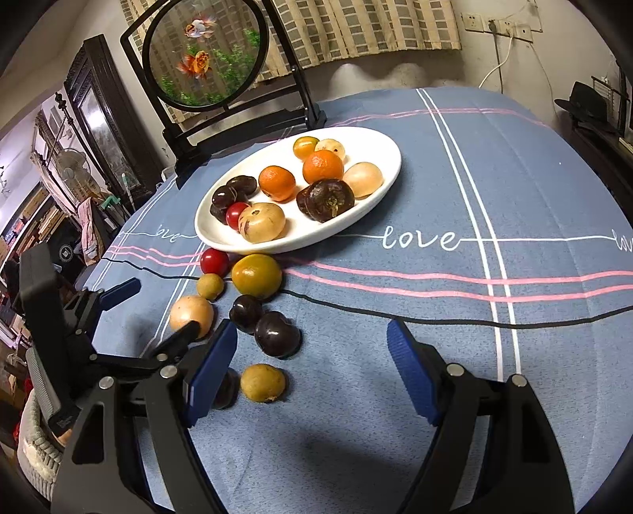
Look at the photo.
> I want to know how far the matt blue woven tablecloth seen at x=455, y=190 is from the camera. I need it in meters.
0.202 m
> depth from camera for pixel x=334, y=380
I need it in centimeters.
13.9 cm
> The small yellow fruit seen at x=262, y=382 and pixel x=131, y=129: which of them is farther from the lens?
pixel x=131, y=129
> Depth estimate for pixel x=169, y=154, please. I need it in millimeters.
1356 mm
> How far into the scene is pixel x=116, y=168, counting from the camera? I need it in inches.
49.3 in
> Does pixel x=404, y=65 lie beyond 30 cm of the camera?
yes
